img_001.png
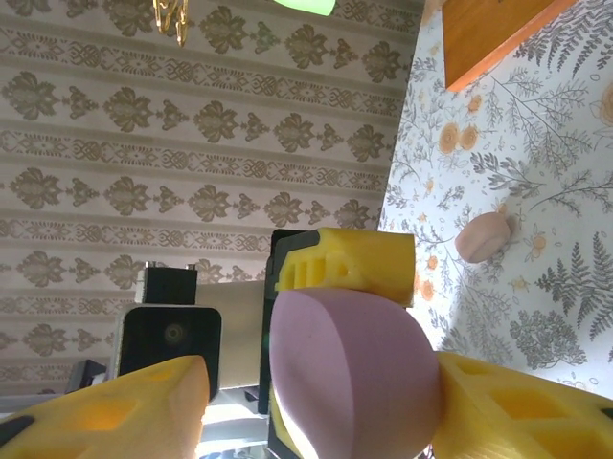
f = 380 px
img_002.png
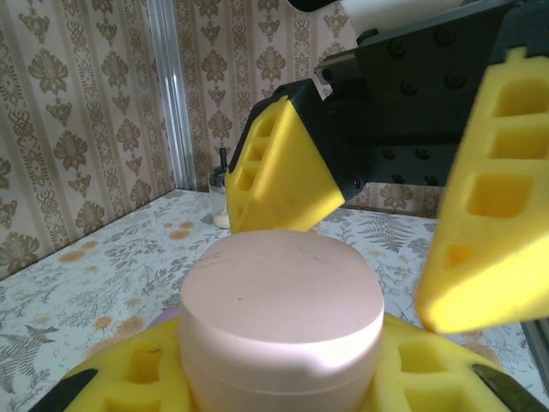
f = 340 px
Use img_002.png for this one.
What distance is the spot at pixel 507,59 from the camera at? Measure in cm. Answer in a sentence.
Seen from the camera, the spot at pixel 507,59 lies at a depth of 7.8 cm.

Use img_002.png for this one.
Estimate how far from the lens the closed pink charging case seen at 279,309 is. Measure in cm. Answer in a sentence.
As far as I can tell, the closed pink charging case seen at 279,309 is 5.4 cm from the camera.

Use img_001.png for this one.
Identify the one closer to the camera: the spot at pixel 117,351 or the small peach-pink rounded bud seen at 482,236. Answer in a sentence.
Weighing the spot at pixel 117,351 against the small peach-pink rounded bud seen at 482,236 for camera distance, the nearer is the spot at pixel 117,351.

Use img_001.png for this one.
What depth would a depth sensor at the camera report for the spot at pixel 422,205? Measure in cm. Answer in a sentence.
The distance between the lens and the spot at pixel 422,205 is 52.9 cm.

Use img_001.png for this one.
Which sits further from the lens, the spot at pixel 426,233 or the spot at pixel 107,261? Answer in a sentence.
Of the pair the spot at pixel 107,261 and the spot at pixel 426,233, the one farther out is the spot at pixel 107,261.

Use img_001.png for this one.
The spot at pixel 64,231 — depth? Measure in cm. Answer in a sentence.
The spot at pixel 64,231 is at a depth of 62.5 cm.

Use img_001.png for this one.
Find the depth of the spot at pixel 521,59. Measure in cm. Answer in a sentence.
Seen from the camera, the spot at pixel 521,59 lies at a depth of 37.1 cm.

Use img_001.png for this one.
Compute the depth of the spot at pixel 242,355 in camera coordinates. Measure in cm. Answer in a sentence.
The spot at pixel 242,355 appears at a camera distance of 17.6 cm.

